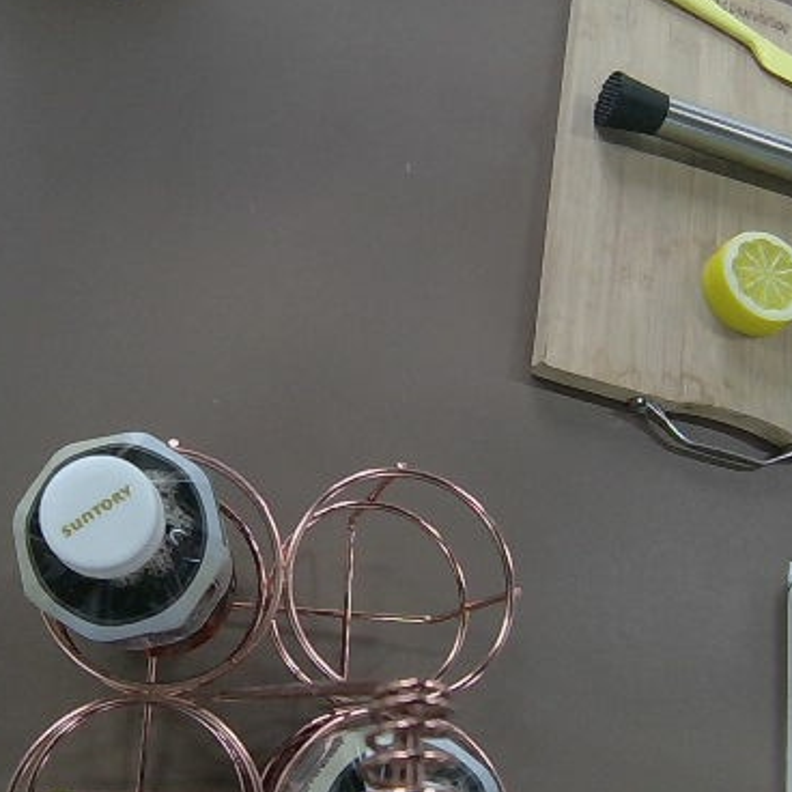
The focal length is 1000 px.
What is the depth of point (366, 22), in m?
0.614
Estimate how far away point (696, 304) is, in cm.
58.8
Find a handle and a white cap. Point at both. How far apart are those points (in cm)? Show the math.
Handle: at (644, 405), depth ~ 56.3 cm
White cap: at (97, 506), depth ~ 29.0 cm
Gap in the image plane ~ 25.1 cm
Depth gap = 56.3 - 29.0 = 27.3 cm
Straight-line distance = sqrt(gap in the image plane**2 + depth gap**2) = sqrt(25.1**2 + 27.3**2) = 37.1 cm
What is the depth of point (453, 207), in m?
0.585
